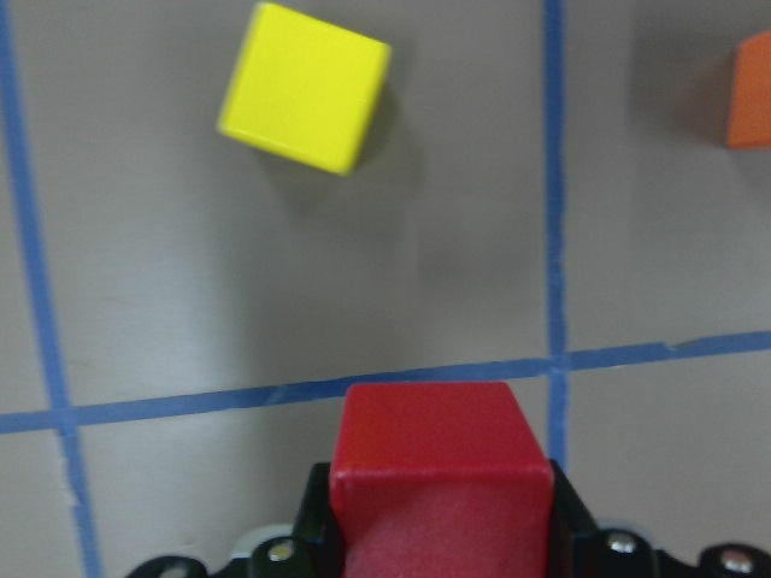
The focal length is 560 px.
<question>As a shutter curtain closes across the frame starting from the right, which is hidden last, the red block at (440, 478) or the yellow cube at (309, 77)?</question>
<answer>the yellow cube</answer>
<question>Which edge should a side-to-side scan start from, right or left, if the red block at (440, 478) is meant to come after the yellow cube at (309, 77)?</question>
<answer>left</answer>
